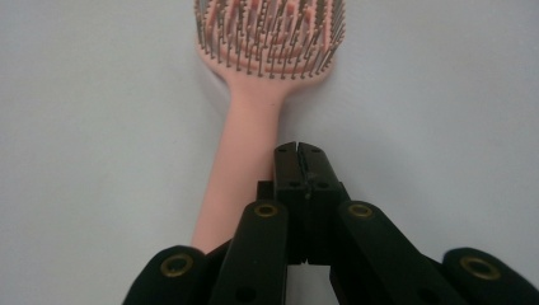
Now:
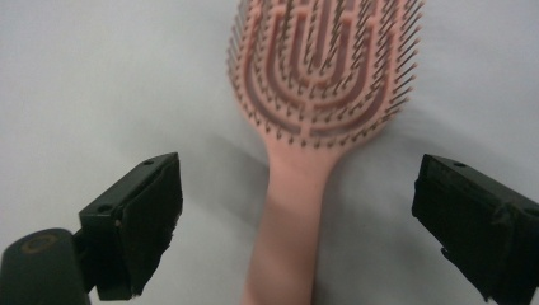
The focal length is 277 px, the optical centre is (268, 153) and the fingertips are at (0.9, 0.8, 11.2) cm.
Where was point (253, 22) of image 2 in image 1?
[216, 1]
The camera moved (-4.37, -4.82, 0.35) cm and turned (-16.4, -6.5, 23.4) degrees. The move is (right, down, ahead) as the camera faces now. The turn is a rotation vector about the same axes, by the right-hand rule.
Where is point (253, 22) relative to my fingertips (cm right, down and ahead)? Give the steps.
In image 1: (216, 1)
Lens distortion: small
With the camera's turn undone = (216, 1) rotated by (16.4, 6.5, -23.4) degrees = (156, -79)
Shift in y = -79 - 22 = -101 px
Pixels from centre = -79 - 153 = -232 px
Depth = (focal length * move down - pixels from centre * move ahead) / shift = (277 * (-4.82) - (-232) * 0.35) / (-101) = (-1335.14 - (-81.2)) / (-101) = -1253.94 / (-101) = 12.4 cm
Right of the camera = (x - centre x) * depth / focal length = (253 - 268) * 12.4 / 277 = -0.7 cm
Down from the camera = (y - centre y) * depth / focal length = (22 - 153) * 12.4 / 277 = -5.9 cm
From the fingertips = (right, down, depth) - fingertips = (-0.7, -5.9, 12.4) - (0.9, 0.8, 11.2) = (-1.6, -6.7, 1.2) cm
Between the fingers? no
